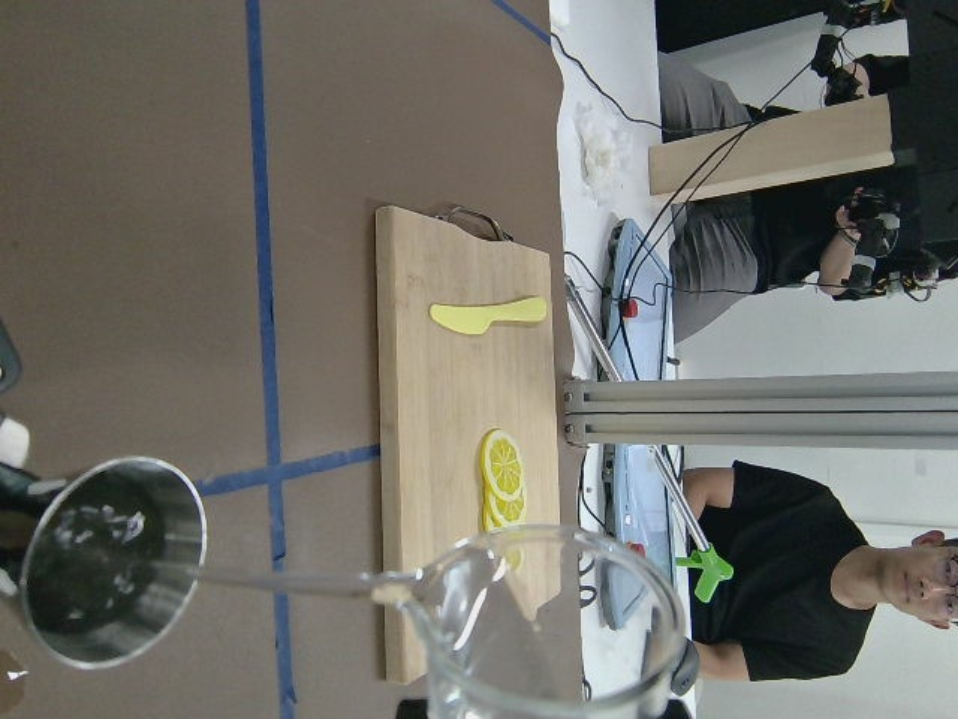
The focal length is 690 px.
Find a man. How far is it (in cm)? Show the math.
Position in the image: (794, 613)
Opposite edges: (818, 483), (828, 675)
Size in the image = √((828 - 818)² + (675 - 483)²) = 192 px
Actual size ≈ 42.5 cm
Depth = focal length × actual size / size in the image = 690 × 42.5 / 192 = 152.7 cm
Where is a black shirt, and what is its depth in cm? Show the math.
Position in the image: (783, 532)
Opposite edges: (774, 677), (797, 475)
Size in the image = √((797 - 774)² + (677 - 475)²) = 203 px
Actual size ≈ 46.4 cm
Depth = focal length × actual size / size in the image = 690 × 46.4 / 203 = 157.7 cm
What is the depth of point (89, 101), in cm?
32.8
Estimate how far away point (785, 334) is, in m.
2.40
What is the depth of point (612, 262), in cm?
109.2
